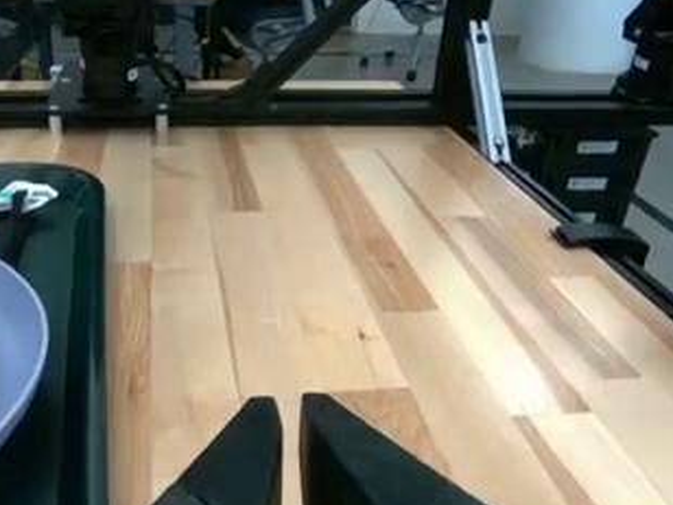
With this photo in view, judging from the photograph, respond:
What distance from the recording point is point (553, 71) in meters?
4.882

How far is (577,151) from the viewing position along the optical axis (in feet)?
2.817

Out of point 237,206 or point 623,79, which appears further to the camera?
point 623,79

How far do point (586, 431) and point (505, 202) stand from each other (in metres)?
0.294

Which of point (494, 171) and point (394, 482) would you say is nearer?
point (394, 482)

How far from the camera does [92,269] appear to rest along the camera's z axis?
1.375 feet

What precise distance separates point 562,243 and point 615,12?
4.617 meters

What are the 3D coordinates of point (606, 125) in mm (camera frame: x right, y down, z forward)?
(296, -139, 853)

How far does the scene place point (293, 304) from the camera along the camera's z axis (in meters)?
0.439

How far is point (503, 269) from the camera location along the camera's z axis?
51.0 centimetres

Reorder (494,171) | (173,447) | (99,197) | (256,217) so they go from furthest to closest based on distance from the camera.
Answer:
(494,171) > (256,217) > (99,197) > (173,447)

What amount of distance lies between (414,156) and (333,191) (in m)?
0.132

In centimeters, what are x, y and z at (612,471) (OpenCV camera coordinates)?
(12.5, 10.1, 33.9)

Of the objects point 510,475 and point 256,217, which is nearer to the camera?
point 510,475

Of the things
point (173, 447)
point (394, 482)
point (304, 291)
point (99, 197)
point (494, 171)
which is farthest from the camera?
point (494, 171)

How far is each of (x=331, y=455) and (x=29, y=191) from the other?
494 millimetres

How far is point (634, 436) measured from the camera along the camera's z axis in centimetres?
36.4

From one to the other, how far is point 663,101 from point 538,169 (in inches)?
5.95

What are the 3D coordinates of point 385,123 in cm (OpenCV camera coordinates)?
(5.0, -13.8, 79.7)

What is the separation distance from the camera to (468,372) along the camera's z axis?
15.59 inches

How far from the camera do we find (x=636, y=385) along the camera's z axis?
401 millimetres

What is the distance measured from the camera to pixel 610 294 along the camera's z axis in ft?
1.623

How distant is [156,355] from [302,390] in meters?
0.084
